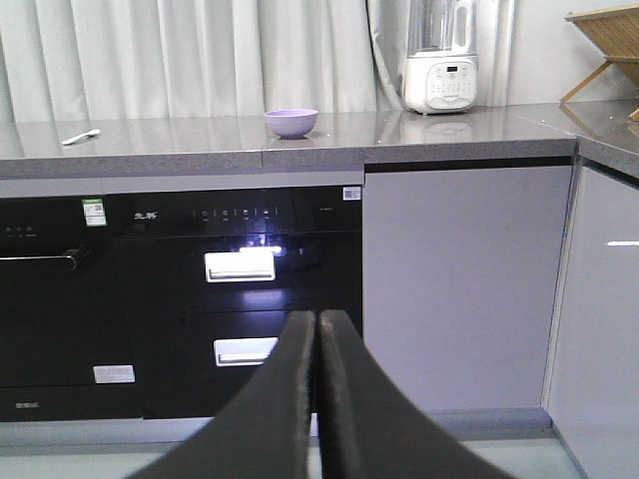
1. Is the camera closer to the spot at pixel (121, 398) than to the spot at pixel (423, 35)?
Yes.
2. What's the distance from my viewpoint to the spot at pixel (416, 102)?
4.9 feet.
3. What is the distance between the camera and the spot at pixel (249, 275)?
3.8 feet.
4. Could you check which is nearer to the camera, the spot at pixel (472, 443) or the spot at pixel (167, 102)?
The spot at pixel (472, 443).
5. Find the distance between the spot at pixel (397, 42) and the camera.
5.4 feet.
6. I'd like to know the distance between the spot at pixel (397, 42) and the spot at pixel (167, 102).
2.6 feet.
